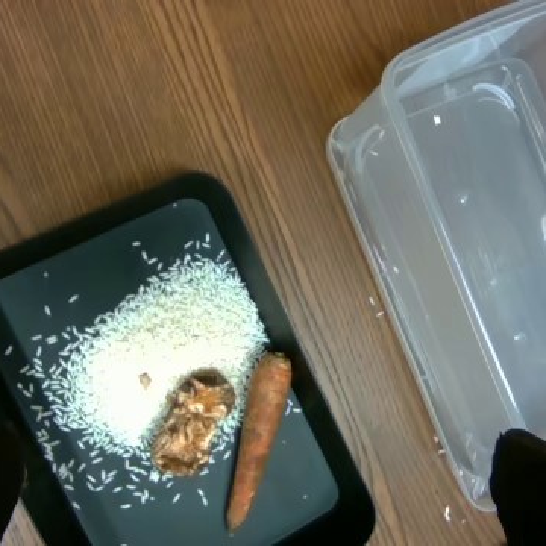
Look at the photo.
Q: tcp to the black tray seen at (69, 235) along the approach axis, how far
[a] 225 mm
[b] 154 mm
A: [a]
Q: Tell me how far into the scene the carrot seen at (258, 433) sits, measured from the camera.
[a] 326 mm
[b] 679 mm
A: [a]
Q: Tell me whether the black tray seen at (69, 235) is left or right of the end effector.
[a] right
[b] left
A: [b]
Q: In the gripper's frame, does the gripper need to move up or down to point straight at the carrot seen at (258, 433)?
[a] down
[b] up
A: [a]
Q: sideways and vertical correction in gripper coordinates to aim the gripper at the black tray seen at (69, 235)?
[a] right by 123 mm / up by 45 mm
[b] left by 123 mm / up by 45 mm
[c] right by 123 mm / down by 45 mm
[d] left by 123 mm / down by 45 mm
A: [d]
